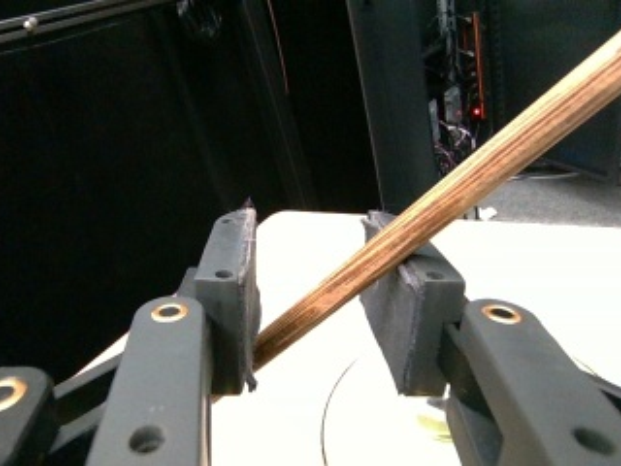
Question: How far away does the chopstick seen at [497, 154] sit from the point where this was shot (mm)? No need to be exact. Return JSON.
Answer: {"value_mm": 78}

Question: Has the point at [462, 107] got more than 900 millimeters of space between it and the camera? Return JSON.
Answer: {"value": true}

Question: What distance is the point at [457, 346] from the camera at (mm)? No need to be exact. Return JSON.
Answer: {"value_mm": 74}

